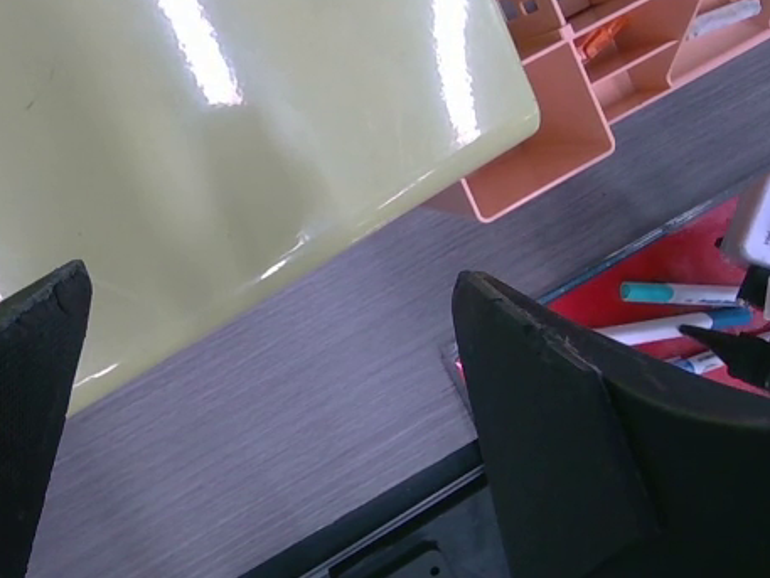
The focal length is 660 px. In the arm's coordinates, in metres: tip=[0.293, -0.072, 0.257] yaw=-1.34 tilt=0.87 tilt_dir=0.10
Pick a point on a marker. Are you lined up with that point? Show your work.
Marker: pixel (634, 292)
Where the gripper would land if lowered vertically: (250, 248)
Error right in the image ≈ 0.265 m
Error up in the image ≈ -0.049 m
Image right, in the arm's axes = (cos(yaw), sin(yaw)) = (cos(-1.34), sin(-1.34)) = (0.229, -0.973)
Image up, in the arm's axes = (-sin(yaw), cos(yaw)) = (0.973, 0.229)
Move = error right × image right + error up × image up = 0.265 × (0.229, -0.973) + (-0.049) × (0.973, 0.229) = (0.013, -0.269) m
Goal = tip + move = (0.293, -0.072) + (0.013, -0.269) = (0.306, -0.341) m
Length of the move = √(0.013² + (-0.269)²) = 0.269 m
Lined up (within 0.02 m)? 0.269 ≥ 0.02, so no
